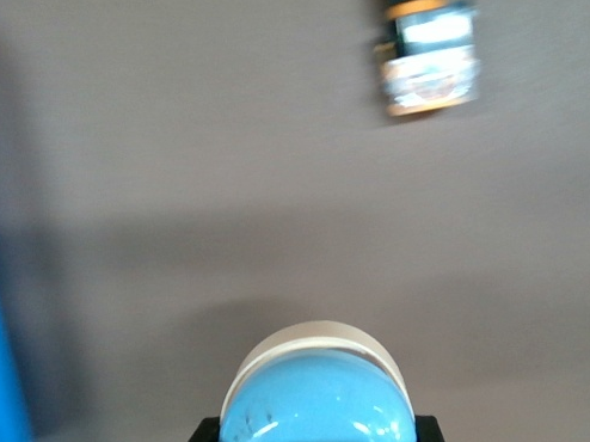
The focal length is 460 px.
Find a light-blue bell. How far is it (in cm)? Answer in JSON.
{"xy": [318, 429], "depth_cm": 11.8}
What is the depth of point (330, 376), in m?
0.124
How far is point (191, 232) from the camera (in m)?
0.235
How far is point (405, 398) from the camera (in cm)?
13.7
